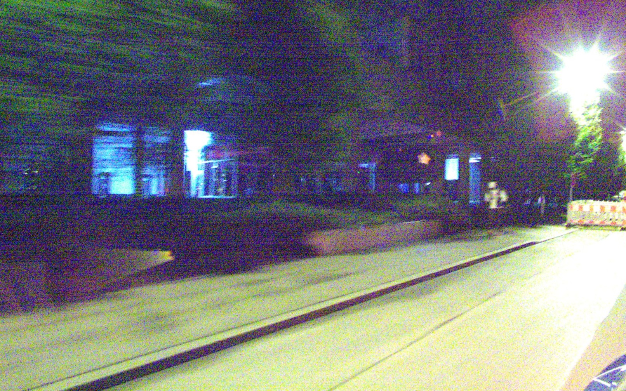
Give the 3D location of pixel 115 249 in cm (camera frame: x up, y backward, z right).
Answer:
(-83, -607, -318)

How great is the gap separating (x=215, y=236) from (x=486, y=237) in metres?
8.97

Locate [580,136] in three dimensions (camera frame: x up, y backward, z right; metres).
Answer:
(3.25, -22.79, 15.34)

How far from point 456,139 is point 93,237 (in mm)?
28254

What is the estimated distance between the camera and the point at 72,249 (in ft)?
18.4

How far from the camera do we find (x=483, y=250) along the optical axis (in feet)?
32.4

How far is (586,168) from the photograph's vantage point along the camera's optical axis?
2654 cm

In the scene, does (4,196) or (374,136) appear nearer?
(4,196)

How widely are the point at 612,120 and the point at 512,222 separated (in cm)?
1795

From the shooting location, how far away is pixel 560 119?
71.9ft

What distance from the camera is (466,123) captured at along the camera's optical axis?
1052 inches

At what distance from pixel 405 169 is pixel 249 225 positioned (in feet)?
35.0

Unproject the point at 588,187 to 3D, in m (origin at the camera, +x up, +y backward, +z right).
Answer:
(0.69, -33.74, 23.32)

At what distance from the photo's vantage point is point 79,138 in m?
5.44

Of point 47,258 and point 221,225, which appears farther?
point 221,225

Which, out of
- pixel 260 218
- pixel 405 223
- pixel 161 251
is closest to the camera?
pixel 161 251

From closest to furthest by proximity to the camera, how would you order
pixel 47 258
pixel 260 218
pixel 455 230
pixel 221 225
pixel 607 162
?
pixel 47 258 → pixel 221 225 → pixel 260 218 → pixel 455 230 → pixel 607 162

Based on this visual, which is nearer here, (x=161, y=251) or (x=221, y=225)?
(x=161, y=251)

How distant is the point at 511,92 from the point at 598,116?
779cm

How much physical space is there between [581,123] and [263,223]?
22077mm

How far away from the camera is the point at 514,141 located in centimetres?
2288

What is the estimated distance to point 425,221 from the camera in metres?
12.3

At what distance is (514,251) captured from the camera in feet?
34.8
